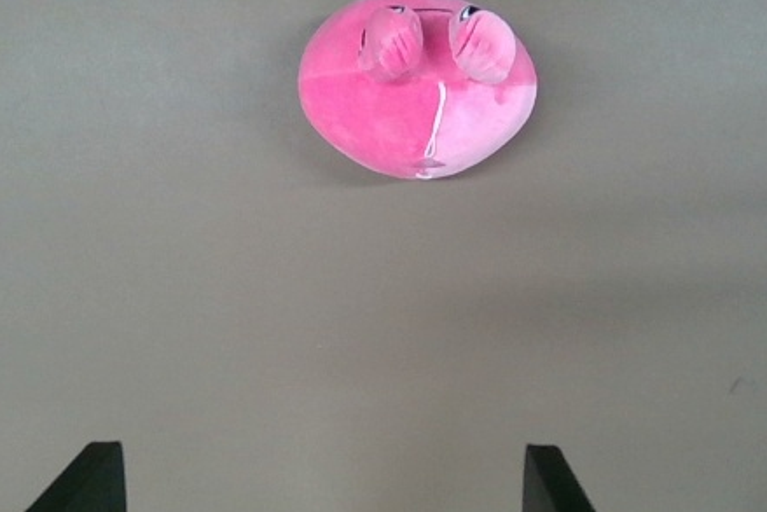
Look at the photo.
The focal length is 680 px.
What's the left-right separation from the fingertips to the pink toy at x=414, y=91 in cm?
right by 4.4

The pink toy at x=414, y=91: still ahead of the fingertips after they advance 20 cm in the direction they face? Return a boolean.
True

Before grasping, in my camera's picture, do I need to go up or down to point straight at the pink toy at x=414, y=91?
up

